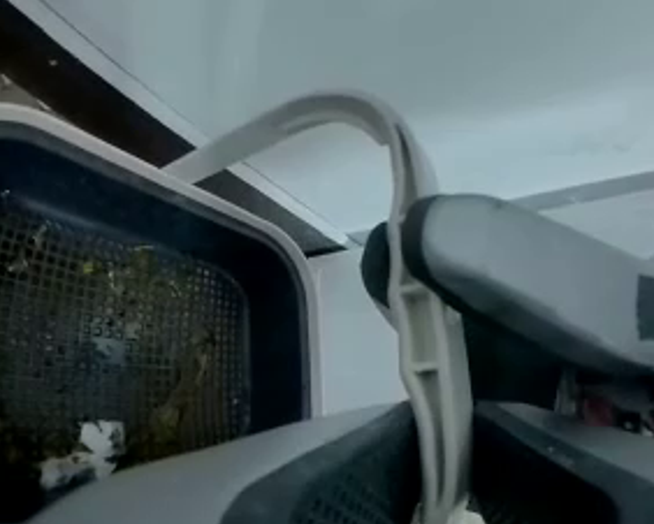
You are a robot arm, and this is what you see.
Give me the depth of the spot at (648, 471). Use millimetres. 47 millimetres
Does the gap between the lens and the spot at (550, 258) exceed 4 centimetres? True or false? True
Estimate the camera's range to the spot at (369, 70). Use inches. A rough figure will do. 10 inches
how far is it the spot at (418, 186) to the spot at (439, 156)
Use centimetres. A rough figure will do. 27 centimetres
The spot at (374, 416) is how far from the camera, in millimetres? 99 millimetres
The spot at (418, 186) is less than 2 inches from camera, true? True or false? False
